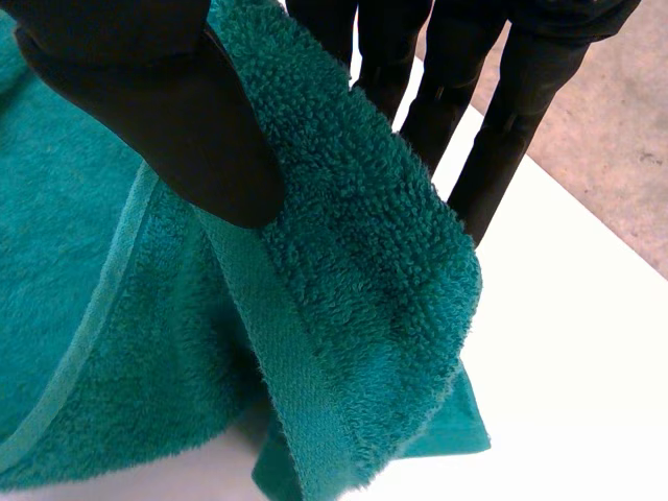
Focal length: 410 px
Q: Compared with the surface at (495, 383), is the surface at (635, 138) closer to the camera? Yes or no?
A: No.
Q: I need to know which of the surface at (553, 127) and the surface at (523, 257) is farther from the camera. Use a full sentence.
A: Checking the surface at (553, 127) against the surface at (523, 257), the farther from the camera turns out to be the surface at (553, 127).
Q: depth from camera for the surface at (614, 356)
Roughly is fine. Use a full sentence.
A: The estimated depth of the surface at (614, 356) from the camera is 40cm.
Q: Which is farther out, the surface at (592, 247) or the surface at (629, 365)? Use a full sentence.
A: Comparing how far the surface at (592, 247) and the surface at (629, 365) are from the camera, the farther is the surface at (592, 247).
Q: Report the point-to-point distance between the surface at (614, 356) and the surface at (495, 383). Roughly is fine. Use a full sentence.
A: Measured in 3D, the distance from the surface at (614, 356) to the surface at (495, 383) is 19cm.
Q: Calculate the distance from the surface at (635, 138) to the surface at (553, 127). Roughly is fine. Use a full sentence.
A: As the crow flies, the surface at (635, 138) to the surface at (553, 127) is 11cm.
